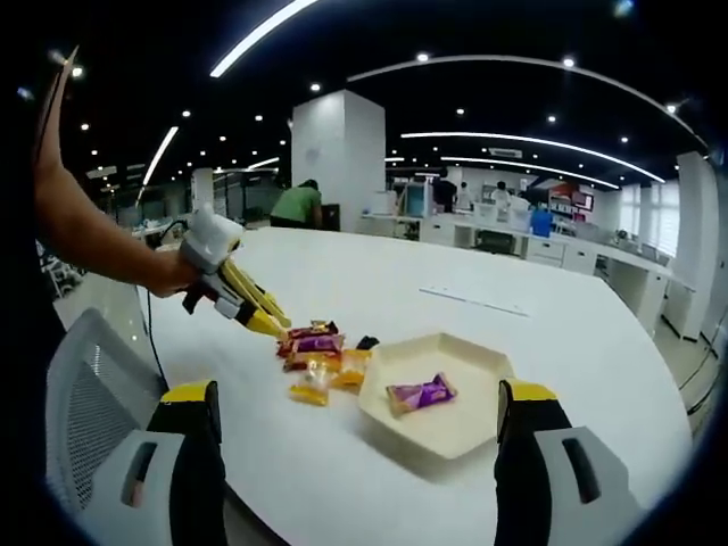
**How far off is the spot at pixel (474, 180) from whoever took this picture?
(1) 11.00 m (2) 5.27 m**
2

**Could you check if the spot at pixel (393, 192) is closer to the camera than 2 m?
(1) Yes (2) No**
2

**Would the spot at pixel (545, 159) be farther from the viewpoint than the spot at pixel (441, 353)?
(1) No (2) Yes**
2

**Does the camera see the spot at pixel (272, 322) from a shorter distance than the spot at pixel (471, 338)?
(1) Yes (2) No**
1

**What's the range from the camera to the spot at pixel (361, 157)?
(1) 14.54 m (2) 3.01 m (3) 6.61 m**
2

